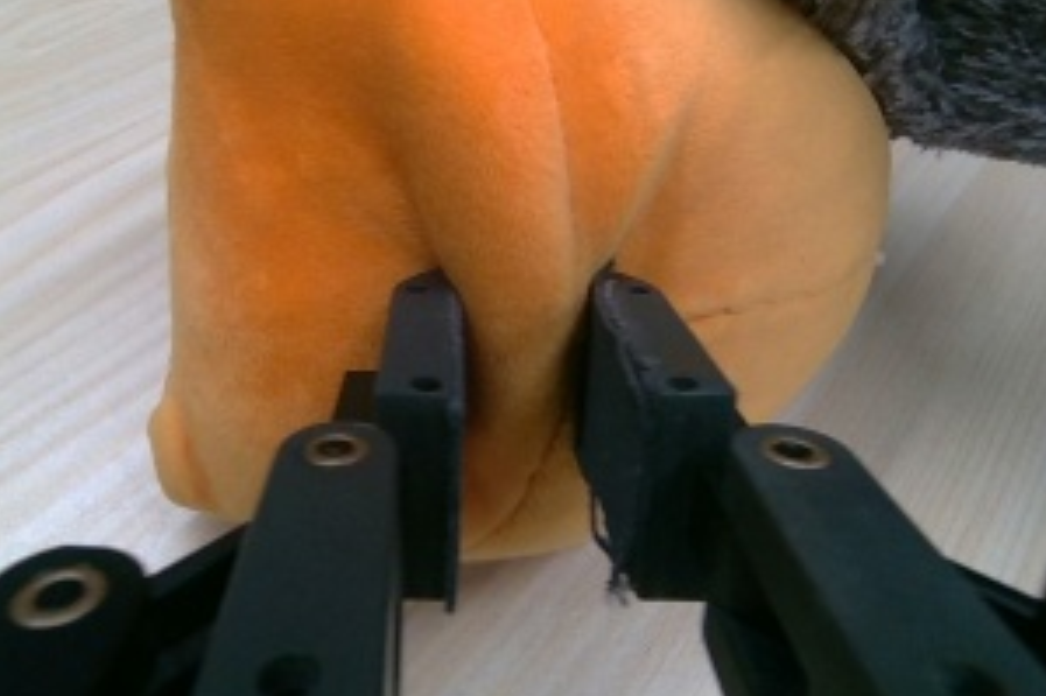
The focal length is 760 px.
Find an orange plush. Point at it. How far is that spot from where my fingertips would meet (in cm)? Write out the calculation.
Where the fingertips would meet: pixel (519, 347), depth: about 11.4 cm
Orange plush: pixel (512, 96), depth: about 8.6 cm
Forward = object depth - fingertip depth = 8.6 - 11.4 = -2.8 cm
Right of the fingertips: about -0.3 cm
Down from the fingertips: about -3.0 cm
Distance = sqrt(forward^2 + right^2 + down^2) = sqrt((-2.8)^2 + (-0.3)^2 + (-3.0)^2) = 4.1 cm
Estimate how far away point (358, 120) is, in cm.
9.2
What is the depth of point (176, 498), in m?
0.122
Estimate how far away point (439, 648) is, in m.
0.140
